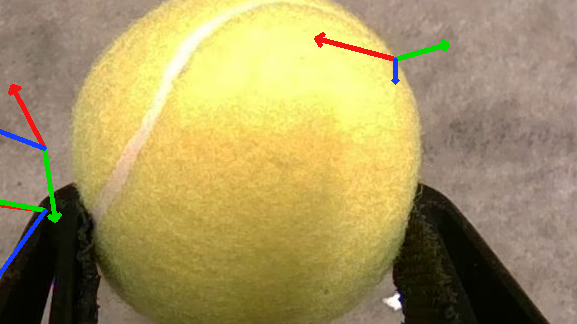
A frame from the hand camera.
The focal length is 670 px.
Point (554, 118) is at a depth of 0.59 m.
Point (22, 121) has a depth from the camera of 0.52 m.
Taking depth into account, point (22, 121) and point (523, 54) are 0.41 m apart.
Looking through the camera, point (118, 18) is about 0.54 m away.
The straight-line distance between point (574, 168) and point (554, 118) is 0.04 m.
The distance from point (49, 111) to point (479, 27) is 0.35 m.
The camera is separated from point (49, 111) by 0.53 m.
